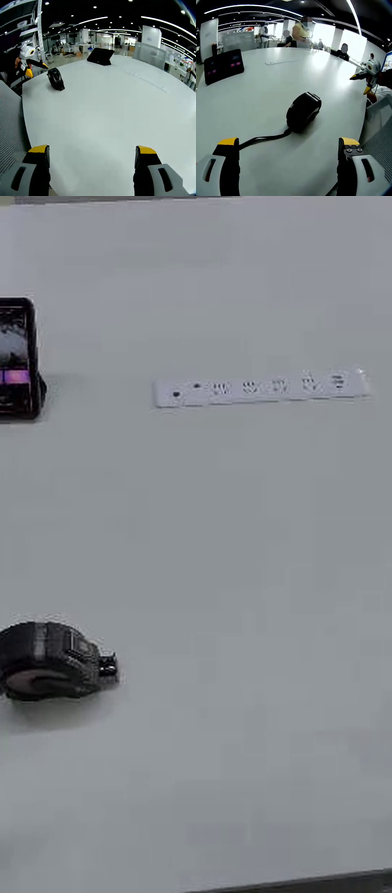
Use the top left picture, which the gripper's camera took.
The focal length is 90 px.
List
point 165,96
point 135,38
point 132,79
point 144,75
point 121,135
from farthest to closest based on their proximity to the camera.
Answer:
point 135,38 > point 144,75 > point 132,79 > point 165,96 > point 121,135

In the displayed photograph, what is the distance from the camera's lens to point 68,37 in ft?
15.415

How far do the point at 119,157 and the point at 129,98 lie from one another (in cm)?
20.0

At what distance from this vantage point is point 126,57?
0.858 metres

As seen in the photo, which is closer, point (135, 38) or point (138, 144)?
point (138, 144)

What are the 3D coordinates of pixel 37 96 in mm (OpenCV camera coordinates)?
(-264, -12, 316)

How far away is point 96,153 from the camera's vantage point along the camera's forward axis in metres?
0.151

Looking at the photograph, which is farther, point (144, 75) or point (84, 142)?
point (144, 75)

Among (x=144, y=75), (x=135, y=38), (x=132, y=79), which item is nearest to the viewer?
(x=132, y=79)

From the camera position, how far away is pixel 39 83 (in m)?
0.417

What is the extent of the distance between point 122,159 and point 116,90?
240 millimetres

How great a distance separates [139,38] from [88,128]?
5.980 meters

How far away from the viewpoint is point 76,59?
319.9 centimetres

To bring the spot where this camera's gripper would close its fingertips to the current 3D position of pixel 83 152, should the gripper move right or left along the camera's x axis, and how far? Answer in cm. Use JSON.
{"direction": "left", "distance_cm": 2.5}

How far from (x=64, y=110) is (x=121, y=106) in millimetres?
173

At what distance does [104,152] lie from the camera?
0.503 ft

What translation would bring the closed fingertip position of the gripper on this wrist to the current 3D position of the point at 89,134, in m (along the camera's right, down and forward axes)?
(-0.015, 0.013, 0.065)

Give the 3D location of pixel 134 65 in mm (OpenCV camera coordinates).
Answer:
(302, -276, 643)

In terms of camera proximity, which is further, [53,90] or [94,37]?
[94,37]

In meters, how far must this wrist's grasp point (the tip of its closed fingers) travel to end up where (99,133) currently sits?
0.070

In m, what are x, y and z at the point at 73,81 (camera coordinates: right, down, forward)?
(-0.113, -0.077, 0.392)

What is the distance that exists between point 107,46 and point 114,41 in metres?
0.726

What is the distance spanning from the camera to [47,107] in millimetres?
262

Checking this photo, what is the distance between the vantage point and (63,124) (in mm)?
210

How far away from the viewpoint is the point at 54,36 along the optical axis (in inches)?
163.36

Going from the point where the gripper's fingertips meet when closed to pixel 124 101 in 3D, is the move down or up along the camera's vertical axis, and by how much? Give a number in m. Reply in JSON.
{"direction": "up", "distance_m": 0.059}

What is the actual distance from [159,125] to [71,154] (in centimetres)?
24.8
